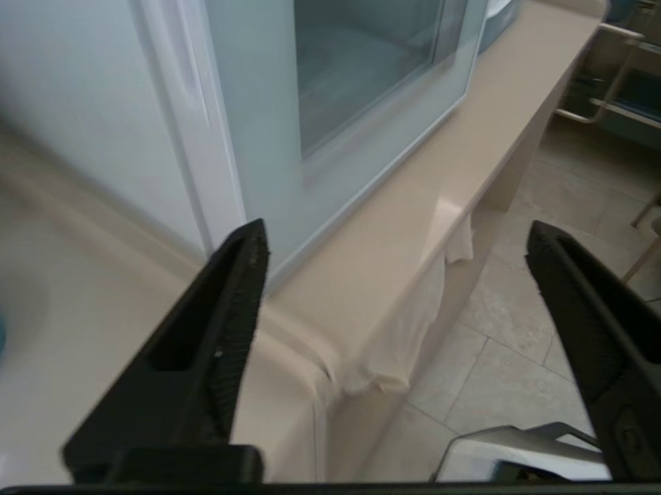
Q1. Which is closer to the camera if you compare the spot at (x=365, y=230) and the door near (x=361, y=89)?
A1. door near (x=361, y=89)

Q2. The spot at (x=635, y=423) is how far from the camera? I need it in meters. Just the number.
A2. 0.078

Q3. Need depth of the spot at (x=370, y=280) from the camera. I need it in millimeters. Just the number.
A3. 388

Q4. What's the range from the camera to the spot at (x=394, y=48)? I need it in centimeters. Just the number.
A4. 37.7

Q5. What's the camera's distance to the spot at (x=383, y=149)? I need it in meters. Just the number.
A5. 0.442

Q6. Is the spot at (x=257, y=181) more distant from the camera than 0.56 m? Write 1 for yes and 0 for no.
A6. 0

